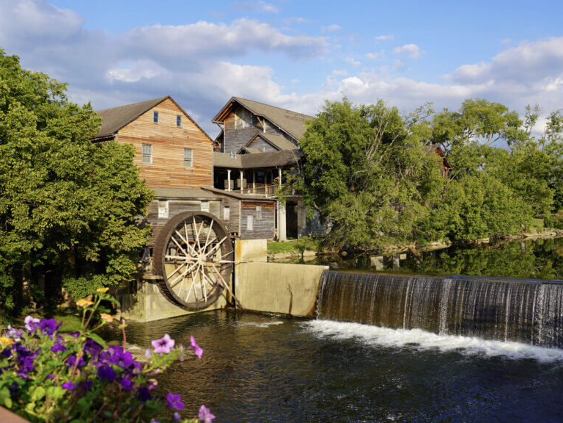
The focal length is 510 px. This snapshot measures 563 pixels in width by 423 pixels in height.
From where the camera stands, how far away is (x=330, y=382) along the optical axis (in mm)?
12948

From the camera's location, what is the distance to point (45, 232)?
15.9 m

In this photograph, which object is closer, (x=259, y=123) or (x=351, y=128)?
(x=351, y=128)

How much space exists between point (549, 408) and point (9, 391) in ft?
37.5

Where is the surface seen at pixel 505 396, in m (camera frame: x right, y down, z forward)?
(5.22, 4.30, 11.77)

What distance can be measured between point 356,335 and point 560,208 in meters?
64.9

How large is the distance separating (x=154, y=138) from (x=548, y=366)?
22206 millimetres

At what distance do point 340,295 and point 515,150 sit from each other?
1974 inches

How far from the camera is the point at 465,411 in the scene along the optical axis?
11045 mm

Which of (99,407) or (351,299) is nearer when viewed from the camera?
(99,407)

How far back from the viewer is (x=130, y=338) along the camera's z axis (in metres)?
18.1

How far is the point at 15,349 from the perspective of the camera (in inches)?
139

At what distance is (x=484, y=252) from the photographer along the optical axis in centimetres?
3825

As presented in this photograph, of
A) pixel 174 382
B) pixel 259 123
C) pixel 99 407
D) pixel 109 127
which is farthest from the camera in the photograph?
pixel 259 123

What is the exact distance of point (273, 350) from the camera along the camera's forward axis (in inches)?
631

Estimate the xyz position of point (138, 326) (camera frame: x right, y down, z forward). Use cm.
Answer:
(-568, 454, 2006)

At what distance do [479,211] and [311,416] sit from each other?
37.2 meters

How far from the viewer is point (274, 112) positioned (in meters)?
45.2

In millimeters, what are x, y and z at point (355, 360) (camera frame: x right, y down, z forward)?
(2154, 4316, 14624)

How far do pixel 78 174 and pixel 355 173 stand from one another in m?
20.8

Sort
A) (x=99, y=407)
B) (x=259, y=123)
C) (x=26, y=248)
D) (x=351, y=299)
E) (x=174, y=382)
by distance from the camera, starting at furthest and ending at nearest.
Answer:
1. (x=259, y=123)
2. (x=351, y=299)
3. (x=26, y=248)
4. (x=174, y=382)
5. (x=99, y=407)

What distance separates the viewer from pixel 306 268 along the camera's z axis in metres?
21.4

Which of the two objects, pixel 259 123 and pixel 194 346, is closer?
pixel 194 346
